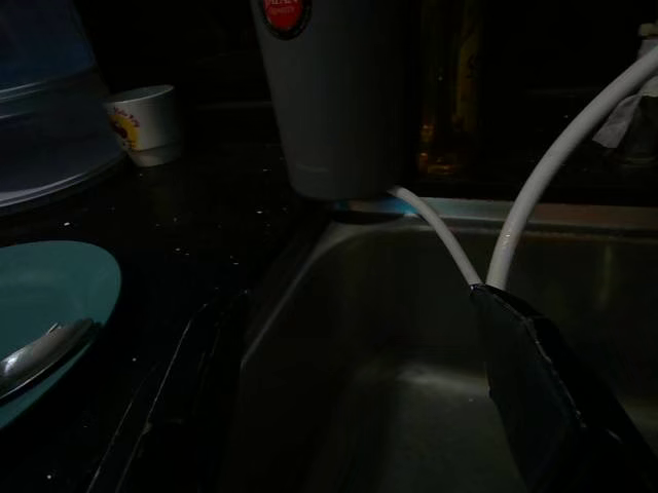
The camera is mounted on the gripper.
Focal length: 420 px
Comparing how far the point at x=200, y=374 and the point at x=330, y=106 are from the camera, the nearer is the point at x=200, y=374.
The camera is separated from the point at x=367, y=48 by 301 millimeters.
The estimated depth of the point at x=38, y=278 from the camera is 308 millimeters.
From the look of it, the point at x=498, y=285 is 229 millimeters from the camera.
In camera coordinates, the point at x=294, y=310 has a depth of 326 millimeters.
